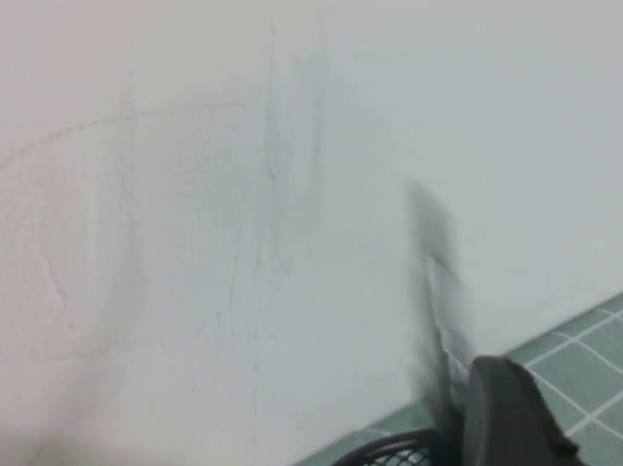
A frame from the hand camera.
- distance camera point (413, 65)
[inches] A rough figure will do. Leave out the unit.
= 10
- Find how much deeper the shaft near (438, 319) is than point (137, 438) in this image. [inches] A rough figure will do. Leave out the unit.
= 3
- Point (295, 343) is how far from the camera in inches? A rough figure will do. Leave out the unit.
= 10
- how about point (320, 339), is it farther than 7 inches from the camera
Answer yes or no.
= yes
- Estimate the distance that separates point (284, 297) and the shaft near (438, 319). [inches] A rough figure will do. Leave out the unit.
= 4
